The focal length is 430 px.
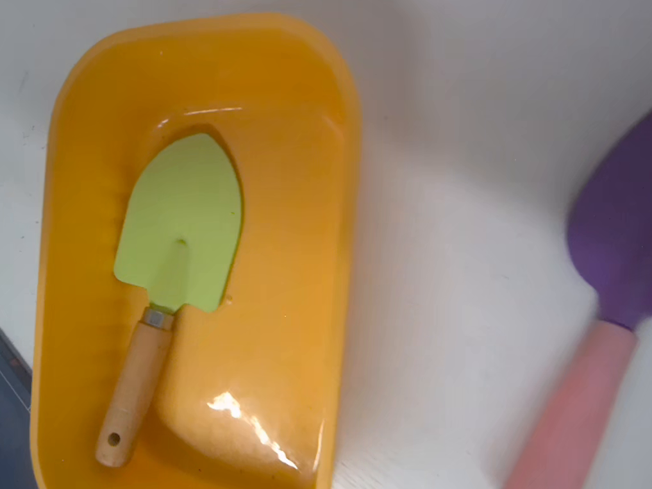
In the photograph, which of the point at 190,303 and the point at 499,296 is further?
the point at 190,303

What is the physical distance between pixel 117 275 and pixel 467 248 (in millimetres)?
197

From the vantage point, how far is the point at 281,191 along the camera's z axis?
0.243m

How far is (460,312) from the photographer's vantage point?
0.225m

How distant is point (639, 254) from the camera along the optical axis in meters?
0.208

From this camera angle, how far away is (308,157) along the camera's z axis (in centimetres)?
24.1

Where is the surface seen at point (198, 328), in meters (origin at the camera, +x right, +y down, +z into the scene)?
(-0.078, 0.048, 0.249)

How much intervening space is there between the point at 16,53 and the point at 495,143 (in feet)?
1.077

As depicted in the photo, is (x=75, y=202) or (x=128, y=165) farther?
(x=128, y=165)

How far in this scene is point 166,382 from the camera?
0.252 meters

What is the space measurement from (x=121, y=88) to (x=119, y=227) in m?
0.075

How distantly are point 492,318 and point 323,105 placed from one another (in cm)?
13.2

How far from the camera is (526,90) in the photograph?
226mm

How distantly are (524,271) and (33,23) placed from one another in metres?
0.353

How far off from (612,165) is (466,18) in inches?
3.65

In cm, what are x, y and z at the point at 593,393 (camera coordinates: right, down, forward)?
(10.7, 5.8, 19.2)

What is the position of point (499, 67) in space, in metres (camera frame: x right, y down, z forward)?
(0.080, -0.078, 0.229)

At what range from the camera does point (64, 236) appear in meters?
0.218

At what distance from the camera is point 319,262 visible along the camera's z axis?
0.775ft

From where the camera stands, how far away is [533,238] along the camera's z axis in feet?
0.724
